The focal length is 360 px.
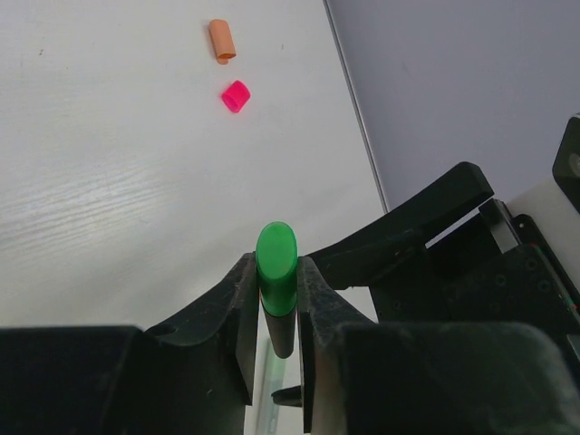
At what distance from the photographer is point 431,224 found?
174 millimetres

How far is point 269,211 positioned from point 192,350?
1.294ft

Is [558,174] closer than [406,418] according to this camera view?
No

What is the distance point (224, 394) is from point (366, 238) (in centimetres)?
12.8

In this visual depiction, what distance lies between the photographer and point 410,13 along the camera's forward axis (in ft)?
1.883

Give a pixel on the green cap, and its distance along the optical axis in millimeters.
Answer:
[275, 259], 131 millimeters

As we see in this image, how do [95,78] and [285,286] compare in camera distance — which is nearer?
[285,286]

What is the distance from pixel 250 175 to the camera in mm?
424

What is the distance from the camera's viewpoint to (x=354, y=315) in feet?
0.273

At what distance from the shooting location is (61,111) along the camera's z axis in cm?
28.3

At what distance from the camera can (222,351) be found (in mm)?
65

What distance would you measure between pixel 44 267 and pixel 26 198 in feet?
0.175

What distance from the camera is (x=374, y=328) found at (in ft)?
0.111

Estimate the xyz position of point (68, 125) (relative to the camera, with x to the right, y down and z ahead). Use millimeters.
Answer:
(-183, -79, 286)

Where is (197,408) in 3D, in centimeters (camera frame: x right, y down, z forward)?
(-1.6, 3.0, 5.7)

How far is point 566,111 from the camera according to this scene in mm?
499

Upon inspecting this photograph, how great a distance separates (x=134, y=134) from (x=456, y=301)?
11.73 inches

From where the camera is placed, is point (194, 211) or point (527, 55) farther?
point (527, 55)
